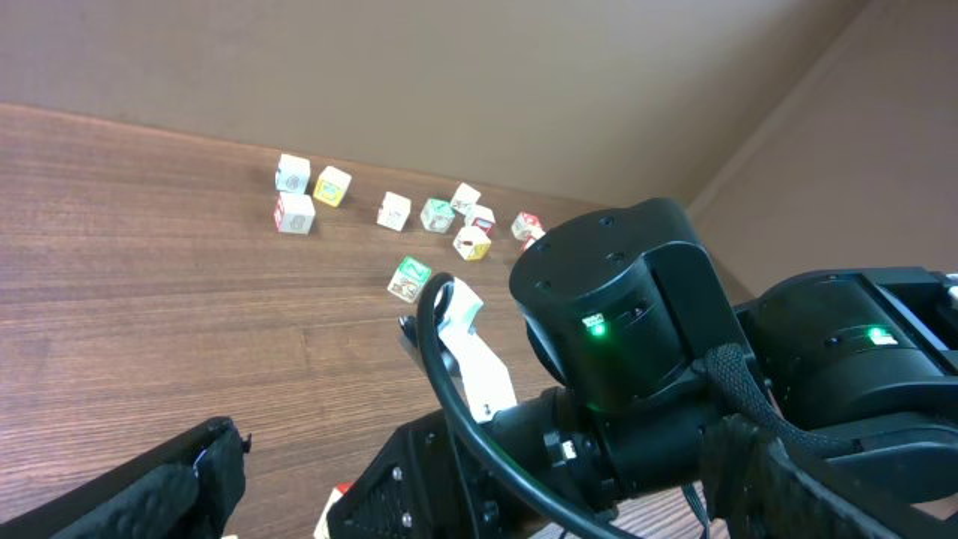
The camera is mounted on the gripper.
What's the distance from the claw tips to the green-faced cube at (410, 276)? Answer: 39.5 centimetres
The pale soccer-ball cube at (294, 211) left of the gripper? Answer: Yep
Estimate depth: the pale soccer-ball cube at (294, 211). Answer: 47.4 centimetres
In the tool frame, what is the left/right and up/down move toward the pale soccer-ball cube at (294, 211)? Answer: Left: 18.2 centimetres, then down: 8.4 centimetres
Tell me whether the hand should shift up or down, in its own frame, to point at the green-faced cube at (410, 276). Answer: Down
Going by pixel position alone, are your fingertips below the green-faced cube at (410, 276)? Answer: Yep
